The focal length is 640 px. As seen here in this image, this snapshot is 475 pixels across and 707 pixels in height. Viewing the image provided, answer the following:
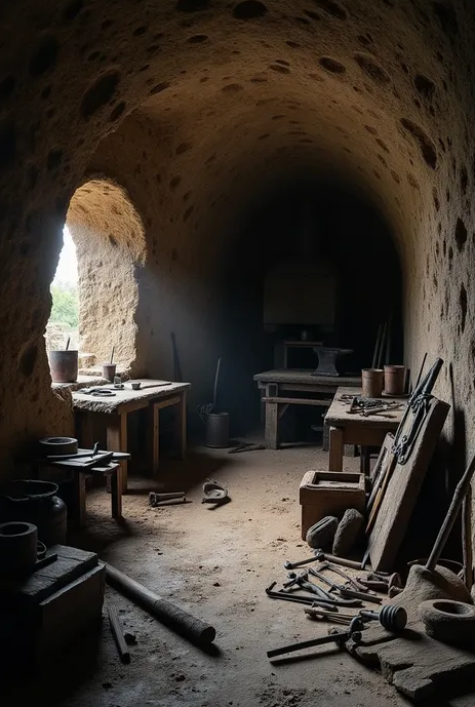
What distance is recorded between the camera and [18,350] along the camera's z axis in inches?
180

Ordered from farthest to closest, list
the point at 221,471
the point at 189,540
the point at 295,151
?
the point at 295,151, the point at 221,471, the point at 189,540

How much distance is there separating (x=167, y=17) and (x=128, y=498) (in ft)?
13.4

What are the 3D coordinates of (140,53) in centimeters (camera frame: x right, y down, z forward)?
(-67, -205, 439)

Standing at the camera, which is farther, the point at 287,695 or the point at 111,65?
the point at 111,65

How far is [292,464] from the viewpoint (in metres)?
7.67

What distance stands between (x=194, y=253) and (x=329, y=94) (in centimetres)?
353

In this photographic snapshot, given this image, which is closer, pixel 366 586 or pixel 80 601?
pixel 80 601

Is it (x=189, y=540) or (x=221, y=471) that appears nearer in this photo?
(x=189, y=540)

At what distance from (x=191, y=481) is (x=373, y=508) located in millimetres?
2488

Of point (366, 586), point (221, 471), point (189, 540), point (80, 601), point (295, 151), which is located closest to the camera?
point (80, 601)

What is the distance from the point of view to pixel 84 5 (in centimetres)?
349

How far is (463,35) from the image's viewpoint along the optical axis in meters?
2.86

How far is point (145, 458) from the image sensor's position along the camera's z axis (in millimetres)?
7401

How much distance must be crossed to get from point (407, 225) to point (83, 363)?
3.98 m

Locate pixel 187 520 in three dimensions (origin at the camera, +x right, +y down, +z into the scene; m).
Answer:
(-0.43, 1.42, 5.46)

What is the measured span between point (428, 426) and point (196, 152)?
4752 mm

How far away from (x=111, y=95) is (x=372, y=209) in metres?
7.04

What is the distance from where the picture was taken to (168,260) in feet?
26.5

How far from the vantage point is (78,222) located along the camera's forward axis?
7.36 metres

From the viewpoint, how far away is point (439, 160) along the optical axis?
4395 millimetres

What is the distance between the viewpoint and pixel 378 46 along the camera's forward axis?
3.92 meters

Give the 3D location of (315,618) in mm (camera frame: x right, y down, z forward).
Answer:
(442, 1499, 3646)
